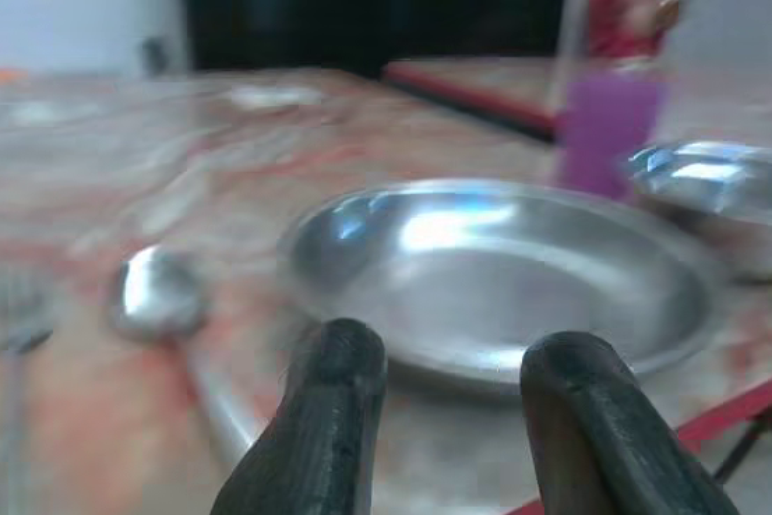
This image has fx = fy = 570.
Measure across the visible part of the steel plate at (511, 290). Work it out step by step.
Physical size: about 18.2 cm
Edges: (282, 255), (717, 323)
Apparent size = sqrt((717 - 282)^2 + (323 - 255)^2) = 440 px
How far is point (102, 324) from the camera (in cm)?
25.3
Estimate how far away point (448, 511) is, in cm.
17.5
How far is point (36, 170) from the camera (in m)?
0.43
